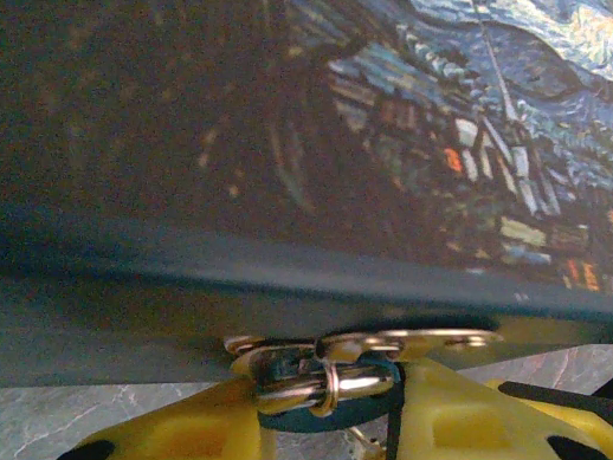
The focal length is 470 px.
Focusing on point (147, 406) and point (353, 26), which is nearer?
point (353, 26)

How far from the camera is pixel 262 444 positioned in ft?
0.231

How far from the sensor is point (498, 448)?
0.062 metres

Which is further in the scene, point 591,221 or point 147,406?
point 147,406

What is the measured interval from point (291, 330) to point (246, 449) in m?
0.018

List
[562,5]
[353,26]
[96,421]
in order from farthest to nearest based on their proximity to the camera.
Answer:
[96,421] → [562,5] → [353,26]

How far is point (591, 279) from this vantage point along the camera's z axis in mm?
66

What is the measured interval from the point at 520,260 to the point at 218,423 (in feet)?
0.164

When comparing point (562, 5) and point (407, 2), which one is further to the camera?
point (562, 5)

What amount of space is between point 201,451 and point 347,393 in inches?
0.95

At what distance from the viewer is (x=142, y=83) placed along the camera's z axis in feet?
0.150

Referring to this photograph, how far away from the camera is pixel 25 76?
0.041 metres

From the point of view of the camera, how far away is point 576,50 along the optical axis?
8.7 centimetres

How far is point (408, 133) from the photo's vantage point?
0.059 m

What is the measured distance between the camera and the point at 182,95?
47 millimetres

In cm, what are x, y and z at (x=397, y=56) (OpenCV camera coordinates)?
(1.3, -2.4, 6.3)

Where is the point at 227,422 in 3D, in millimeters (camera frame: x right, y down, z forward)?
(-12, 29, 71)

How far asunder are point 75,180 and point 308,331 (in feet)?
0.114

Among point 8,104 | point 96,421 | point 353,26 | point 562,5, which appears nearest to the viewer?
point 8,104

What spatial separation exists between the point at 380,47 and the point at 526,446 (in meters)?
0.057

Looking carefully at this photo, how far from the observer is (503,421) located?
0.222 feet

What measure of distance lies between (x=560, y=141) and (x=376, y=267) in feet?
0.149

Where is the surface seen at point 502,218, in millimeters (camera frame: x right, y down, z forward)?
(26, -2, 62)
